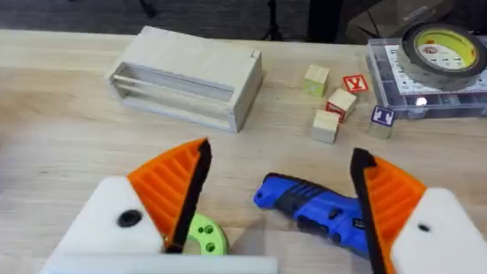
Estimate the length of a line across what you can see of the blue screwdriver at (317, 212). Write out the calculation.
Physical size ≈ 5.4 cm
Edge pixels: (308, 232), (328, 189)
Size in pixels = √((328 - 308)² + (232 - 189)²) = 47 px
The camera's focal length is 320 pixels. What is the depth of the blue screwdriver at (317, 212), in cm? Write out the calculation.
Depth = focal length · physical size / size in pixels = 320 · 5.4 / 47 = 36.8 cm
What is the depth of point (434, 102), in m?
0.425
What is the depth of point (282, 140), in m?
0.431
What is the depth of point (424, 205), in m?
0.119
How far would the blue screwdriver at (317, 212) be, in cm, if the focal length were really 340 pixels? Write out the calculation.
Depth = focal length · physical size / size in pixels = 340 · 5.4 / 47 = 39.1 cm
